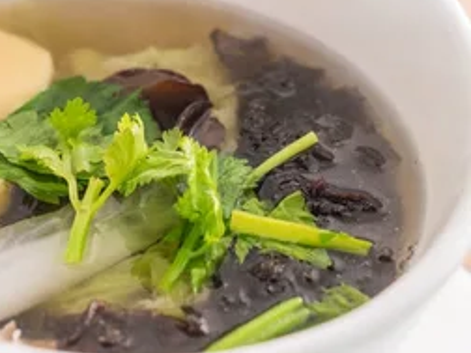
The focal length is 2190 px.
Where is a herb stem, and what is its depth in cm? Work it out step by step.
Pixel: (296, 234)
Opposite edges: (230, 219), (371, 247)
Size in pixels = √((371 − 230)² + (247 − 219)²) = 144 px
Physical size ≈ 2.6 cm
Distance from the camera = focal length × physical size / size in pixels = 2190 × 2.6 / 144 = 39.5 cm
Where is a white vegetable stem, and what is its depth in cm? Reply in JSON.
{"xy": [42, 254], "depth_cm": 40.7}
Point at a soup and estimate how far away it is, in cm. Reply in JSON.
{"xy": [103, 178], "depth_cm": 40.5}
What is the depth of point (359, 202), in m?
0.41
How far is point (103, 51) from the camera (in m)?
0.49
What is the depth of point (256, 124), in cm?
44.0
